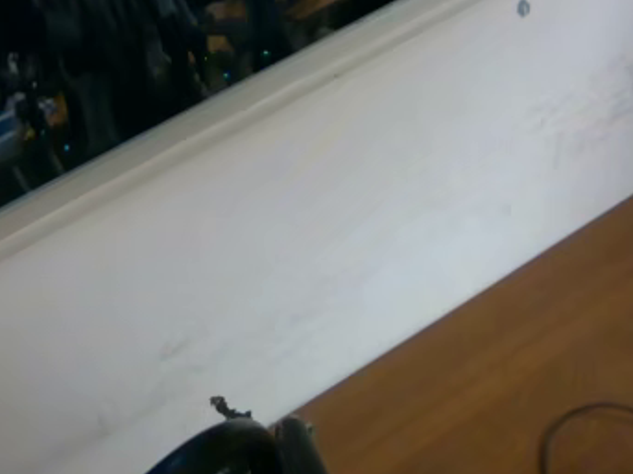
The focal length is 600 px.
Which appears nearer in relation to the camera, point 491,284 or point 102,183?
point 102,183

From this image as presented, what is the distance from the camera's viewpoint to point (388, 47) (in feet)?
2.09

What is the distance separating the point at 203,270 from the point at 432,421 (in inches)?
12.10

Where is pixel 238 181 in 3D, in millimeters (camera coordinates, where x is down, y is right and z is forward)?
(-58, -82, 620)

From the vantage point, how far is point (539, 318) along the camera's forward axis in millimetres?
757

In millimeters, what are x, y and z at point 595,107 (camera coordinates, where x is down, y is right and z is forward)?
(-167, 357, 794)

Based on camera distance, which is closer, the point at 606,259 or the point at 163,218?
the point at 163,218

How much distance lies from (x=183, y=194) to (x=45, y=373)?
23.7 centimetres

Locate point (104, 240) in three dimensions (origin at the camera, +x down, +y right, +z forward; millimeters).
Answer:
(4, -211, 581)

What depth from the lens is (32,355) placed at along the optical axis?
0.59 metres

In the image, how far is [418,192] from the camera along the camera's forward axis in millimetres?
723

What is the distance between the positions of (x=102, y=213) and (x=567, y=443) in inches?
20.15

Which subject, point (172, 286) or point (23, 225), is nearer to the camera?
point (23, 225)

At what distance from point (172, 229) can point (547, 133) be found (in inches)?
19.07

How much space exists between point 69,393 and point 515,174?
1.946ft

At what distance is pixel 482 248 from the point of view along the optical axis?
800mm

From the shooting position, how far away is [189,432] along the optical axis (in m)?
0.71

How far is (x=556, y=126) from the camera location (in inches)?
30.55

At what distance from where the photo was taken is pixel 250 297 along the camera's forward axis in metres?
0.68

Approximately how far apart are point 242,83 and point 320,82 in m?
0.08

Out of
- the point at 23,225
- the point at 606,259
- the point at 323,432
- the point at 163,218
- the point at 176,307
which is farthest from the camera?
the point at 606,259

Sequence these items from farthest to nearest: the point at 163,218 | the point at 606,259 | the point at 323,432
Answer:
1. the point at 606,259
2. the point at 323,432
3. the point at 163,218

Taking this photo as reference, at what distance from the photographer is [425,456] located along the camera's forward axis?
2.135 feet
